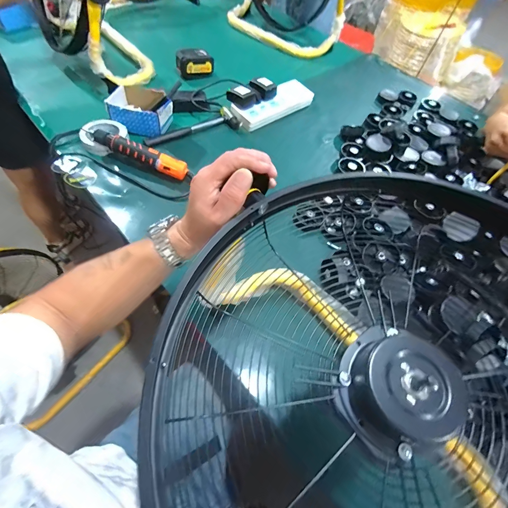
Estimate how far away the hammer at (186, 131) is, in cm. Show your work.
Edge pixels: (143, 141), (240, 122)
Physical size across the view ≈ 26.9 cm
Apparent size = √((240 − 143)² + (141 − 122)²) = 99 px
Focal length ≈ 270 px
Distance from the camera = focal length × physical size / apparent size = 270 × 26.9 / 99 = 73.4 cm
